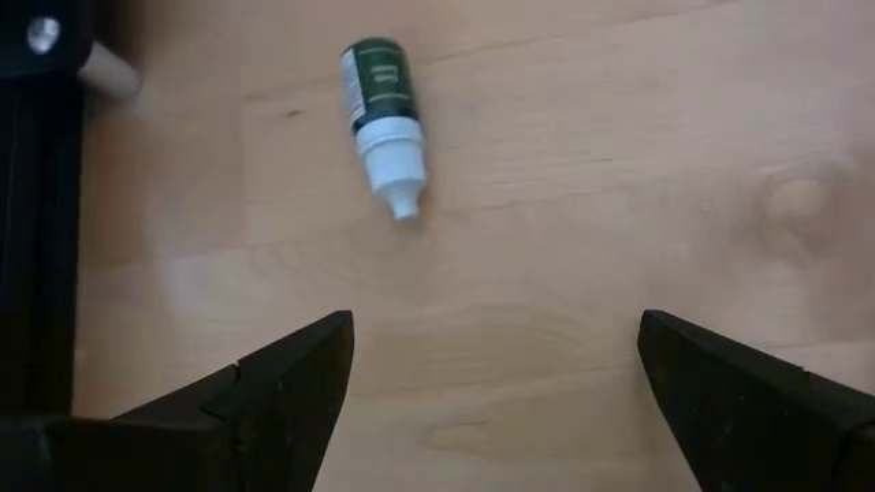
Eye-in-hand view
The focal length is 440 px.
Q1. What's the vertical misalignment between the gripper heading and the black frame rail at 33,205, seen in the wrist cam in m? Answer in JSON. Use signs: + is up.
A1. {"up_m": 0.024}

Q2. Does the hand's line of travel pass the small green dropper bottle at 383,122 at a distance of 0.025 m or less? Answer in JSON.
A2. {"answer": false}

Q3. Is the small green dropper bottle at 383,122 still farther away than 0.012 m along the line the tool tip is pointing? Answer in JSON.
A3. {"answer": true}

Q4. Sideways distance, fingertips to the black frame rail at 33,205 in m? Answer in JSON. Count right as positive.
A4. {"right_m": -0.132}

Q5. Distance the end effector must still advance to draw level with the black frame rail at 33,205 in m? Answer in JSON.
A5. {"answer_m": 0.030}

